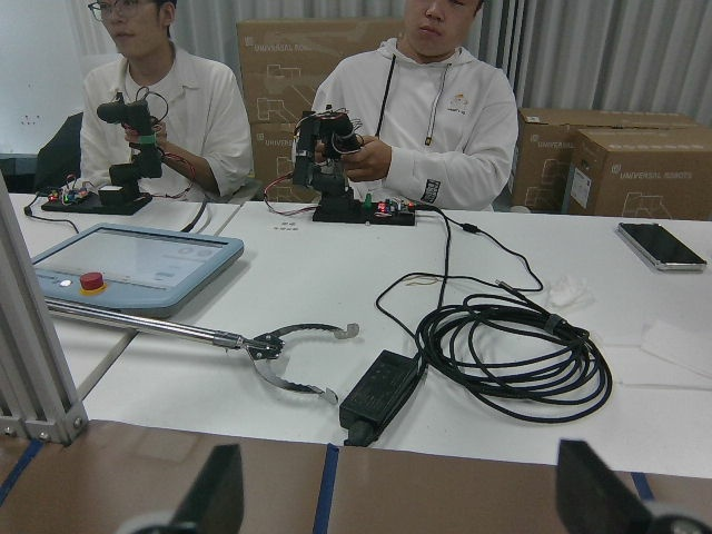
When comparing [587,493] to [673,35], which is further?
[673,35]

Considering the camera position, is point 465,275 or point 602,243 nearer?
point 465,275

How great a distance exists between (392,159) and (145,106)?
0.511m

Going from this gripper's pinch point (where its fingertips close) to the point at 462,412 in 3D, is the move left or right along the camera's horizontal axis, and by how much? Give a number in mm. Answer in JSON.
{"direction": "right", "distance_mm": 101}

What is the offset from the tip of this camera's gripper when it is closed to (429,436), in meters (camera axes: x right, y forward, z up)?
(0.062, 0.371, -0.116)

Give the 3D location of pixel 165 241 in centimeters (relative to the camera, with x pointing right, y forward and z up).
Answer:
(-31.8, 85.2, 4.1)

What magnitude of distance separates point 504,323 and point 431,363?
143mm

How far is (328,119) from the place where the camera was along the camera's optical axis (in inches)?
40.68

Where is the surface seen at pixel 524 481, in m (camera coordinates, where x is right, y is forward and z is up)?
(0.126, 0.392, -0.163)

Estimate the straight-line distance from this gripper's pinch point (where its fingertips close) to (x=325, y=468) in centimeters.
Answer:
26.5

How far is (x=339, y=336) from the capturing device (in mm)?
676

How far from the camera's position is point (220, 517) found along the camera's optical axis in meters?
0.123

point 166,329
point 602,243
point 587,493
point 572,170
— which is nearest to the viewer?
point 587,493

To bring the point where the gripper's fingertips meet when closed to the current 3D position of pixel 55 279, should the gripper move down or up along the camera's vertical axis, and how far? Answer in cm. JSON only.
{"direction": "up", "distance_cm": 3.9}

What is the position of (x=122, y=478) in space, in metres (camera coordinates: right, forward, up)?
(-0.180, 0.394, -0.162)

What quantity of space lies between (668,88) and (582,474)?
3406 mm

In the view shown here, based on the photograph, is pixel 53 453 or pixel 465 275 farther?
pixel 465 275

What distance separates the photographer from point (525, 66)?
2902mm

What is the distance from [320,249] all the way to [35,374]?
54.8 cm

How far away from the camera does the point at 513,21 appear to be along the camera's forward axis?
2.816 meters

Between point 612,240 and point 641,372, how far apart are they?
0.369 metres

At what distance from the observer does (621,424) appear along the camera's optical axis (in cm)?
54.5

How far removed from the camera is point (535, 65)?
289.8cm

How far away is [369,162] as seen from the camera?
112.4cm

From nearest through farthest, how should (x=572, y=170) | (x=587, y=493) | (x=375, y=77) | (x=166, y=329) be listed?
(x=587, y=493)
(x=166, y=329)
(x=375, y=77)
(x=572, y=170)

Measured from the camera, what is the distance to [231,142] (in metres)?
1.376

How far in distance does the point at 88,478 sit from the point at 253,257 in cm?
50.7
